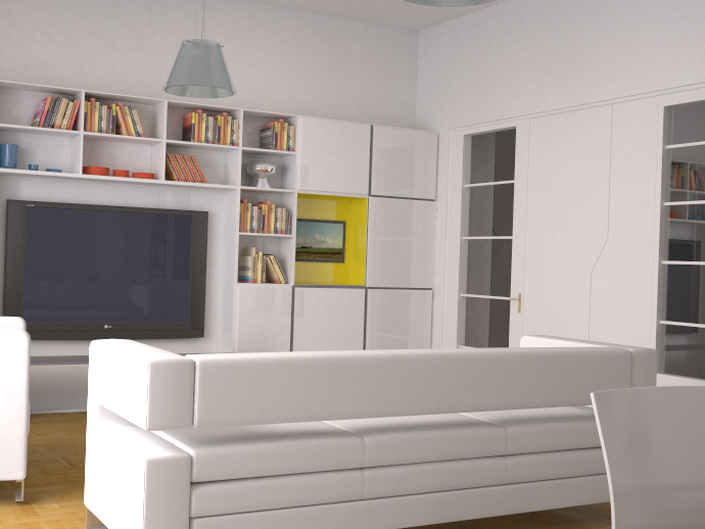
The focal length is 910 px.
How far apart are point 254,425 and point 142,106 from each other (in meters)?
4.30

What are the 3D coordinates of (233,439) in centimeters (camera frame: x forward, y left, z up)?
(350, 46, -68)

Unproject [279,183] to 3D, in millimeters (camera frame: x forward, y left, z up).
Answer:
(8043, 652, 724)

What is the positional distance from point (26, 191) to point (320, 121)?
8.42 feet

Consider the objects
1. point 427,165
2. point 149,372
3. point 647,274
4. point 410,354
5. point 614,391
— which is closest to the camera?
point 614,391

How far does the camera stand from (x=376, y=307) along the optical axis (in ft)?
27.1

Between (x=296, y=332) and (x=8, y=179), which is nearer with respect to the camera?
(x=8, y=179)

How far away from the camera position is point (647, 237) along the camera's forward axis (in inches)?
255

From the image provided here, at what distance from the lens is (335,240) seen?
8348 millimetres

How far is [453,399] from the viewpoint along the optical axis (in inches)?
154

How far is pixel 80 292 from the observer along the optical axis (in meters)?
7.05

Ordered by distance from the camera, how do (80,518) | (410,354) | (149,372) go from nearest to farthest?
(149,372) < (410,354) < (80,518)

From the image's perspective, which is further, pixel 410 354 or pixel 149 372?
pixel 410 354

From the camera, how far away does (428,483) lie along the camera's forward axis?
12.7 ft

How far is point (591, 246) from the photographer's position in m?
6.93

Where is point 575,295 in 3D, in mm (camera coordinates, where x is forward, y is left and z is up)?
(7041, -1695, -237)

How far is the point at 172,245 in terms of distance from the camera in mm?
7447

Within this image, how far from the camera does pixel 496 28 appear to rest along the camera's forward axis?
7.92 metres

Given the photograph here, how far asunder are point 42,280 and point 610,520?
177 inches

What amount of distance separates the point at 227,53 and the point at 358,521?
17.0 ft

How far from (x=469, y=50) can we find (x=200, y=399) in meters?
5.71

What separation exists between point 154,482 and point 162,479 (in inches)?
1.2

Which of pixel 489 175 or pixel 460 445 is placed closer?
pixel 460 445
